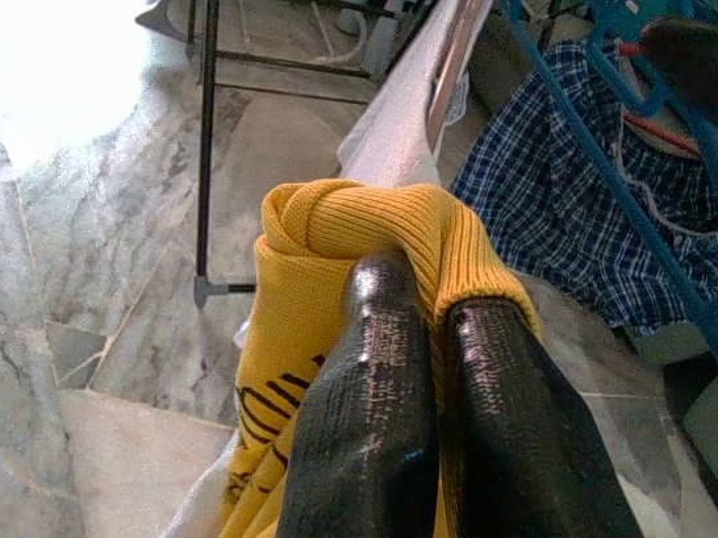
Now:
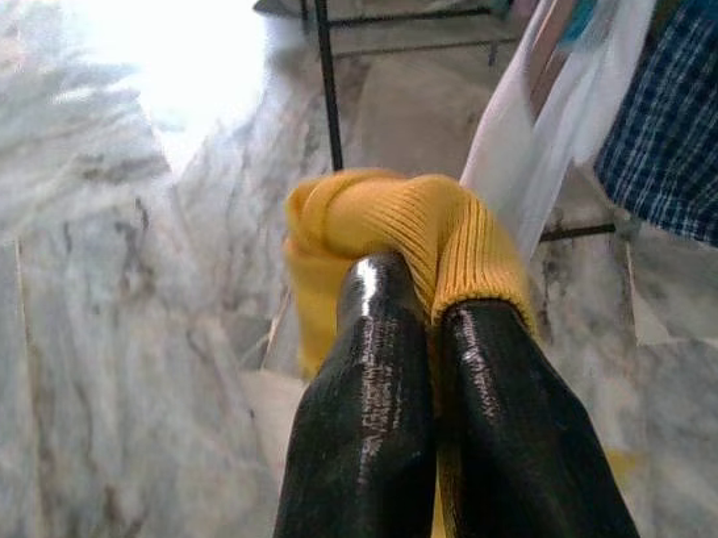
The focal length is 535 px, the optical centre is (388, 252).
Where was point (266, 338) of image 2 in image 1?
[97, 356]
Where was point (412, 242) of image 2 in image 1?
moved
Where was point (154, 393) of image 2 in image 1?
out of view
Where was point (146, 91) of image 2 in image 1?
out of view
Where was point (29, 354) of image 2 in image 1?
out of view
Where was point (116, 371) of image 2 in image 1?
out of view
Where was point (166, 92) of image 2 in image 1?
[20, 82]
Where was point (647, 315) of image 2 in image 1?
hidden
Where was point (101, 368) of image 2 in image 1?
out of view
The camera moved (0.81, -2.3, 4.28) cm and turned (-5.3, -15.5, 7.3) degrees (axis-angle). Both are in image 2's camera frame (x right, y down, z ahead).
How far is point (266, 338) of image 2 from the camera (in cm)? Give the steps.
Match in image 1: (97, 356)
Lens distortion: small
Corrected for the turn = (97, 356) rotated by (5.3, 15.5, -7.3) degrees = (277, 321)
Parallax in y = 321 - 338 = -17 px
Pixels from centre = 321 - 252 = 69 px
Depth = (focal length · move down - pixels from centre · move ahead) / parallax = (535 · (-2.3) - 69 · 4.28) / (-17) = (-1230.5 - 295.32) / (-17) = -1525.82 / (-17) = 89.8 cm
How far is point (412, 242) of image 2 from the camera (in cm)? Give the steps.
Match in image 1: it moved, so can't triangulate
Depth ≈ 8.6 cm
